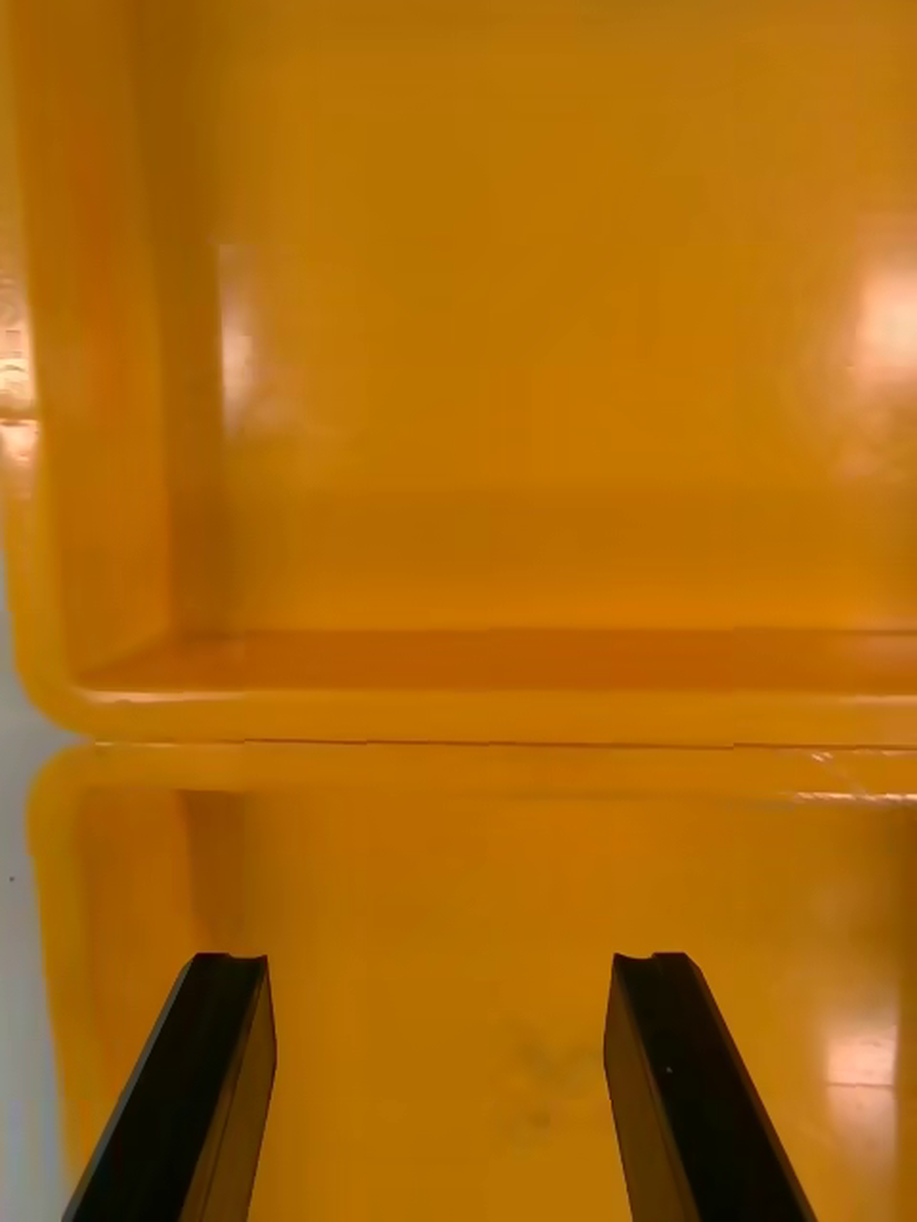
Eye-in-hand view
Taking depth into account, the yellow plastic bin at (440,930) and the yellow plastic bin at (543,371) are 209 millimetres apart.
